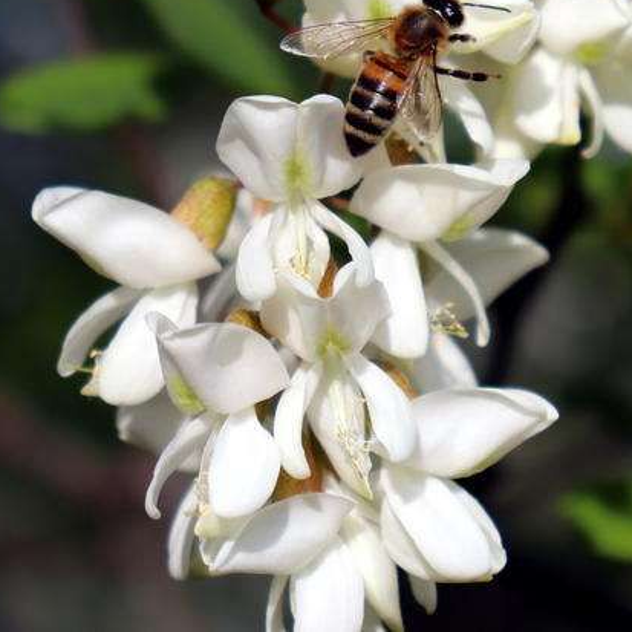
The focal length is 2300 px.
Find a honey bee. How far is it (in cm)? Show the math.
Position in the image: (394, 66)
Edge pixels: (351, 91), (504, 8)
Apparent span = sqrt((504 - 351)^2 + (91 - 8)^2) = 174 px
Actual span ≈ 1.4 cm
Depth = focal length * actual span / apparent span = 2300 * 1.4 / 174 = 18.5 cm
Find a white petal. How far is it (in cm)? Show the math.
Position in the image: (123, 236)
Edge pixels: (34, 202), (218, 270)
Apparent span = sqrt((218 - 34)^2 + (270 - 202)^2) = 196 px
Actual span ≈ 1.6 cm
Depth = focal length * actual span / apparent span = 2300 * 1.6 / 196 = 18.8 cm
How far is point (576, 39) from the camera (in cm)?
19.1
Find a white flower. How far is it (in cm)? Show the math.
Position in the image: (338, 383)
Edge pixels: (338, 273), (357, 493)
Apparent span = sqrt((357 - 338)^2 + (493 - 273)^2) = 221 px
Actual span ≈ 1.7 cm
Depth = focal length * actual span / apparent span = 2300 * 1.7 / 221 = 17.7 cm
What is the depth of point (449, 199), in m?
0.181
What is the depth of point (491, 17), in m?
0.188
